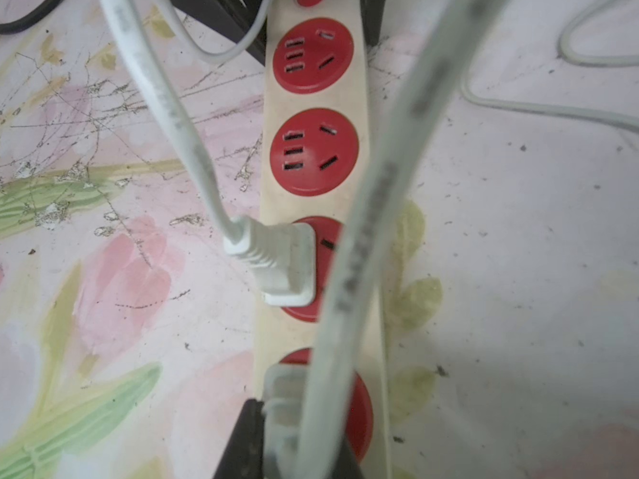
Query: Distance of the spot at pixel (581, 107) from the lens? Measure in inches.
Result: Close to 5.8 in.
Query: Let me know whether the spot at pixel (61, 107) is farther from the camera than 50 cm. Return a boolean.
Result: False
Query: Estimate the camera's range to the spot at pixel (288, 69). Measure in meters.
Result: 0.149 m from the camera.
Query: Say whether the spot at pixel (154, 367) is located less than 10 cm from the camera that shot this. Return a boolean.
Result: False
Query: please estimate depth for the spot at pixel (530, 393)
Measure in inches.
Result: About 5.0 in.
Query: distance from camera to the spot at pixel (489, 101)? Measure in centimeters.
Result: Maybe 15.4 cm.
